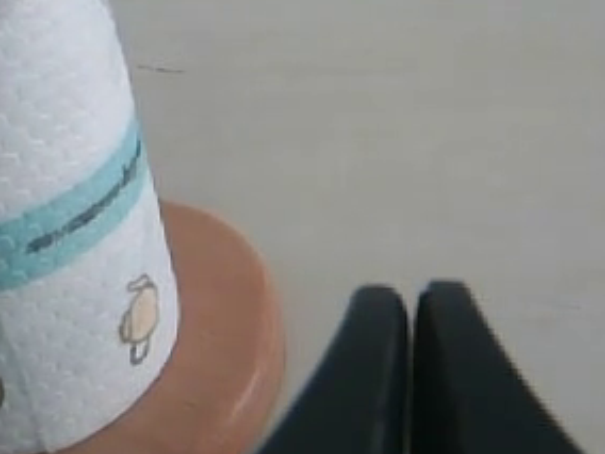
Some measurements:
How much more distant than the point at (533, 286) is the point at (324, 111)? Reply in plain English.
Looks like 3.6 inches.
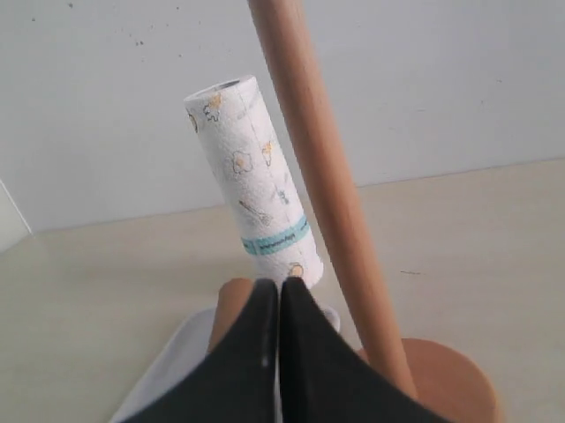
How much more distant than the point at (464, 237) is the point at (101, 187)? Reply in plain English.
Looks like 15.6 inches.
